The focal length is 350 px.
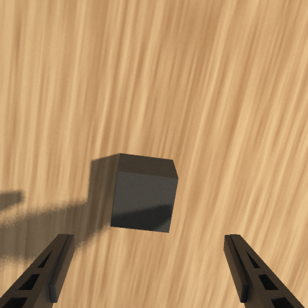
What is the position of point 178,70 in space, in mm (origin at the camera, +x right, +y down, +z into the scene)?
(14, -48, 200)

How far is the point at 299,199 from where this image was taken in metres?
0.227

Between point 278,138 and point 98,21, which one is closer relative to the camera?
point 98,21

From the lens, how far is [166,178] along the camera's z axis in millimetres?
184

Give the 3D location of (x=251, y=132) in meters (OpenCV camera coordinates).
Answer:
(0.059, -0.013, 0.212)

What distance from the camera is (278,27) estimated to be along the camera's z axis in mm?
195

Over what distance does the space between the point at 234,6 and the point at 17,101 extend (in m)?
0.133

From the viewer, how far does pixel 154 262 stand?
236mm

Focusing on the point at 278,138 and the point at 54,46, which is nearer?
the point at 54,46

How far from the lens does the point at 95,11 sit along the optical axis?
0.189 meters

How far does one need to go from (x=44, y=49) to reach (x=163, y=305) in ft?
0.613

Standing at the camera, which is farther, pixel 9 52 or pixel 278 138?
pixel 278 138

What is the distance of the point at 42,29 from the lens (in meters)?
0.190

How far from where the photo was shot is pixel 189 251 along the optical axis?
0.235m

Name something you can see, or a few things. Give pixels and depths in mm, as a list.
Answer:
- block (144, 193): 186 mm

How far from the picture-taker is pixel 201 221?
0.229m

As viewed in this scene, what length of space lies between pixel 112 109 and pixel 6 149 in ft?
0.226

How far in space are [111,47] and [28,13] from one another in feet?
0.154
